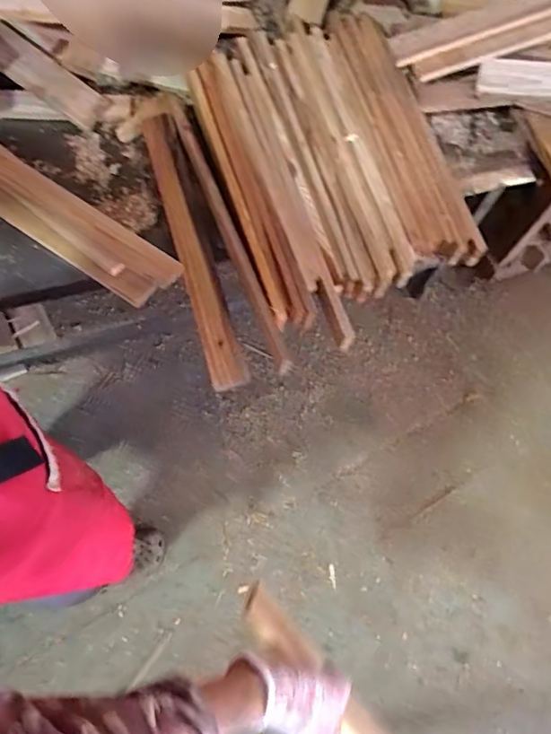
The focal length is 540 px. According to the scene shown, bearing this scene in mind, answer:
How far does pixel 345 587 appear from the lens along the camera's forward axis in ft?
4.334

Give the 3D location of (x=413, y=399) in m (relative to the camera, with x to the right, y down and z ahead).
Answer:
(0.376, 0.089, 1.482)

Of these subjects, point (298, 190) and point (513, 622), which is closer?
point (298, 190)

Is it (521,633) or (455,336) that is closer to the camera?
(521,633)

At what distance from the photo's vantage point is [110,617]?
1.230 meters

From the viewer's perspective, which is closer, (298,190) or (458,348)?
(298,190)

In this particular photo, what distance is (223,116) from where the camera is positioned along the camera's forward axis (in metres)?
0.886

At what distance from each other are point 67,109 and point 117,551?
2.293ft

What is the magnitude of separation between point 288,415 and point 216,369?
0.690m

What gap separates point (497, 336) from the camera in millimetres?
1559

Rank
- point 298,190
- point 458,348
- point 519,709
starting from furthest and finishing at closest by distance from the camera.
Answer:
point 458,348 → point 519,709 → point 298,190

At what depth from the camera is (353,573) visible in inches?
52.40

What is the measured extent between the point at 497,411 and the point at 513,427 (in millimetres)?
59

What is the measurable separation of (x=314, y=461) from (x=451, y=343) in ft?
1.741

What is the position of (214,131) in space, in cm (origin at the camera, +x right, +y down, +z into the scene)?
(-9.9, -37.9, 87.3)

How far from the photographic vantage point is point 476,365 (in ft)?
5.046

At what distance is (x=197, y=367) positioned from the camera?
4.786 ft

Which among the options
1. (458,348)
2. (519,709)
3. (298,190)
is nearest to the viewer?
(298,190)

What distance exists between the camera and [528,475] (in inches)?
56.99

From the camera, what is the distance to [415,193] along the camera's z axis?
0.870 metres

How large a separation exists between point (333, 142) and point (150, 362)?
806 mm

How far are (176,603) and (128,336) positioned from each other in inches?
26.93

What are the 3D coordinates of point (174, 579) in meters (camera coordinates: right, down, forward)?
(-0.235, 0.493, 1.261)
